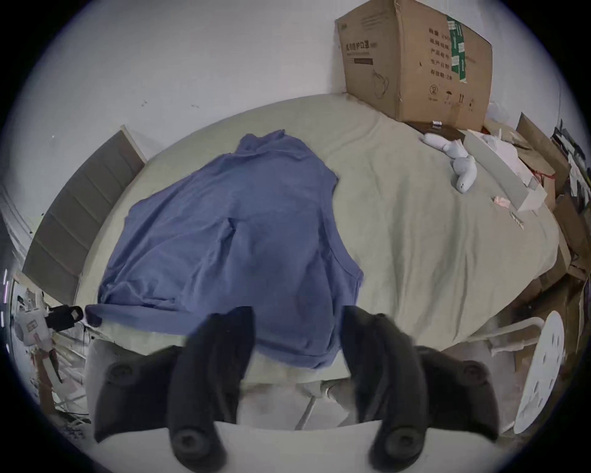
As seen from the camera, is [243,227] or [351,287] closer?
[351,287]

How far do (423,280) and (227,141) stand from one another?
69.4 centimetres

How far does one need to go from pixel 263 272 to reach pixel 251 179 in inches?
8.57

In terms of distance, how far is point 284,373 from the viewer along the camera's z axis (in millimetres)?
159

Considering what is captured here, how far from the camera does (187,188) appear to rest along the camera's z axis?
1.321 feet

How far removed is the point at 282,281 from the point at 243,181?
0.24 m

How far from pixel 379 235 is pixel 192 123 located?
1.25 metres

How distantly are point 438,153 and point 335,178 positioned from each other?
0.32 meters

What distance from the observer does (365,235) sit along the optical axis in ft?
0.77

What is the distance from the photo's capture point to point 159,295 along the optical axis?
0.23 meters

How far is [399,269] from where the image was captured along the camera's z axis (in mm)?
195

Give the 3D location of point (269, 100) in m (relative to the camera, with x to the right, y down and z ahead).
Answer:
(-0.154, -0.813, 0.829)

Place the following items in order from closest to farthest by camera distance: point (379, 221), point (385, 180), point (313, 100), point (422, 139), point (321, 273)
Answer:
1. point (321, 273)
2. point (379, 221)
3. point (385, 180)
4. point (422, 139)
5. point (313, 100)

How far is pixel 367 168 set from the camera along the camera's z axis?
315 mm

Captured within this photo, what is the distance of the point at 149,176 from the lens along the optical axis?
0.65 metres

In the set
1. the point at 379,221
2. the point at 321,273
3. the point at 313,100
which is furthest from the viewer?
the point at 313,100

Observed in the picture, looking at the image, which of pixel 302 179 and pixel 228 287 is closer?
pixel 228 287

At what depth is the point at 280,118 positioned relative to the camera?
59.1 centimetres

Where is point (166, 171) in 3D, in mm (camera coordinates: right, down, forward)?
(-555, -281, 584)

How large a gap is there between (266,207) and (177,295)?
20.5cm

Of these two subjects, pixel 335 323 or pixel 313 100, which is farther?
pixel 313 100

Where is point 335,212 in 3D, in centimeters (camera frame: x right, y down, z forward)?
(6.3, -3.8, 26.8)

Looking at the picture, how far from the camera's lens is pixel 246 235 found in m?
0.25
